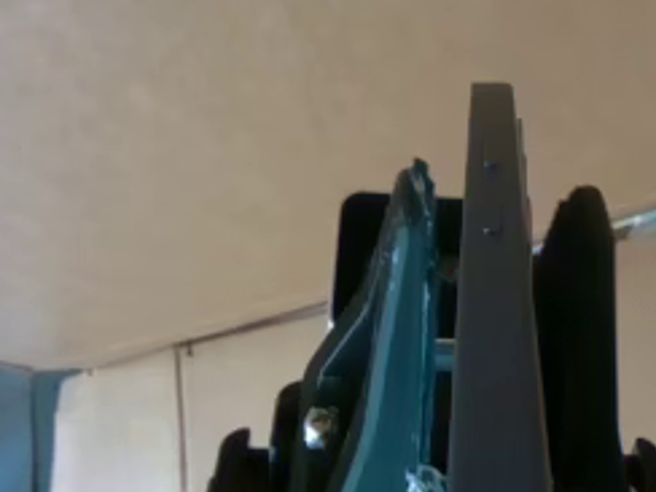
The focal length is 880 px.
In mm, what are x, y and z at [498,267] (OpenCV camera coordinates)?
(20, 3, 99)

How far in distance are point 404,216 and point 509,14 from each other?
0.362 meters

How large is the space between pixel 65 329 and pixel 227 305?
5.45 inches

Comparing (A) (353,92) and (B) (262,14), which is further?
(A) (353,92)

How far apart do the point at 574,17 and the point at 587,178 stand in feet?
0.855

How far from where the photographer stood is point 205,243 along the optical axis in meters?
0.709

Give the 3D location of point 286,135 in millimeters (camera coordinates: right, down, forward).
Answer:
(-23, -68, 554)

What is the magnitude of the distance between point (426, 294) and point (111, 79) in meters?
0.383

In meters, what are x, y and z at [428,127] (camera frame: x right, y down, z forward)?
(0.067, -0.077, 0.568)

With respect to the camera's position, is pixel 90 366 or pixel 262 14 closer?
pixel 262 14

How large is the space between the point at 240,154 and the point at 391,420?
1.519ft

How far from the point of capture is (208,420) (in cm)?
100.1

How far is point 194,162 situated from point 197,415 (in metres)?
0.495

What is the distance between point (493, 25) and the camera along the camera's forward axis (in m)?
0.462

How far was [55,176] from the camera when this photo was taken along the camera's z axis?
56.5 centimetres

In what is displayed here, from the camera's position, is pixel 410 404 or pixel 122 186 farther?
pixel 122 186

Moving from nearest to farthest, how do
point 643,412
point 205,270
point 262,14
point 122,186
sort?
point 262,14
point 122,186
point 205,270
point 643,412

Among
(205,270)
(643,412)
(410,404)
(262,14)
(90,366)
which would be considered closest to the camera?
(410,404)

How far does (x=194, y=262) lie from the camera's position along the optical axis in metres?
0.743

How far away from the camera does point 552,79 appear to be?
529mm

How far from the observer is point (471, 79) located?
0.514 meters

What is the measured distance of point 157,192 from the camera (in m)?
0.610

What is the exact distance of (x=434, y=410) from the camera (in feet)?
0.378
